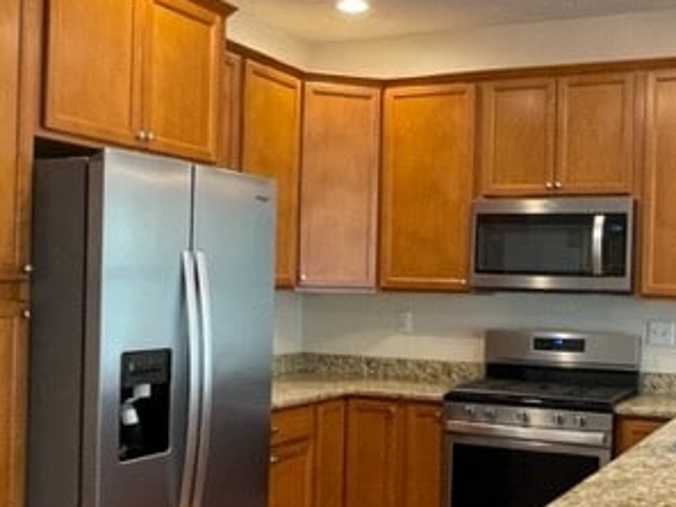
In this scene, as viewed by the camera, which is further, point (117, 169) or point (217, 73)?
point (217, 73)

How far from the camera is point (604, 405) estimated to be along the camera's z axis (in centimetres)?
390

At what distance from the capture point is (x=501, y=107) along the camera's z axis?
4.48 meters

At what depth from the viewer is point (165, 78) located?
3275mm

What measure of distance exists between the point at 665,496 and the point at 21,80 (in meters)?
2.04

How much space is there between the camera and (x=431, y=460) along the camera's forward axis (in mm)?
4318

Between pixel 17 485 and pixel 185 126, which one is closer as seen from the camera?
pixel 17 485

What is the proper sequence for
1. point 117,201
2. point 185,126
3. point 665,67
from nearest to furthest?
point 117,201 → point 185,126 → point 665,67

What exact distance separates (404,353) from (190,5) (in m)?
2.29

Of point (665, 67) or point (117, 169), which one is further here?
point (665, 67)

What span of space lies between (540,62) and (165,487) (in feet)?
9.40

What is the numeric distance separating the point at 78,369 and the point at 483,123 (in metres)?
2.47

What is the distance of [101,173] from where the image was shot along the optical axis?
2.73m

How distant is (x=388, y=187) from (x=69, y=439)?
239 centimetres

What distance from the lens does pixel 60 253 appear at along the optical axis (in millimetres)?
2783

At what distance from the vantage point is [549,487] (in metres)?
4.02

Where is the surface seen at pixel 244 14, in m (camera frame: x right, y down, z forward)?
(-0.45, -1.17, 4.75)

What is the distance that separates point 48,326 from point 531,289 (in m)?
2.31

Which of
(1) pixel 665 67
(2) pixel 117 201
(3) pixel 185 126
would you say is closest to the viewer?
(2) pixel 117 201

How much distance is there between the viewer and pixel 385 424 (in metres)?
4.43

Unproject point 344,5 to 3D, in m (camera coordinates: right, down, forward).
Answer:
(0.03, -1.16, 4.53)

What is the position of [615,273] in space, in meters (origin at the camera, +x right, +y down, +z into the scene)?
(1.22, 0.09, 4.16)

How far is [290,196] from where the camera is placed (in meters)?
4.59
